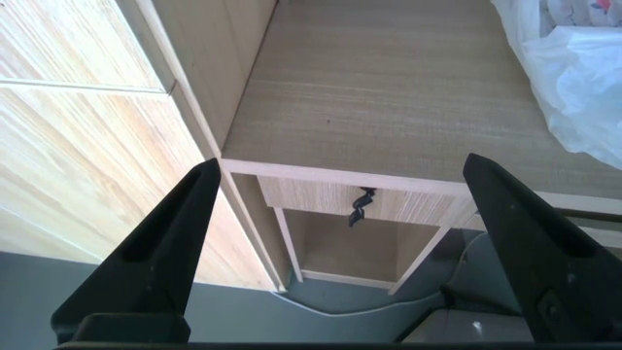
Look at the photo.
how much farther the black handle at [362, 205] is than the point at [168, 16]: 15.1 centimetres
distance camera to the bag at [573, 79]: 30.8 centimetres
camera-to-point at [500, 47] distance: 44.5 centimetres
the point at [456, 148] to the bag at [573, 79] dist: 12.4 centimetres
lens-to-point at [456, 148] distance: 35.5 centimetres
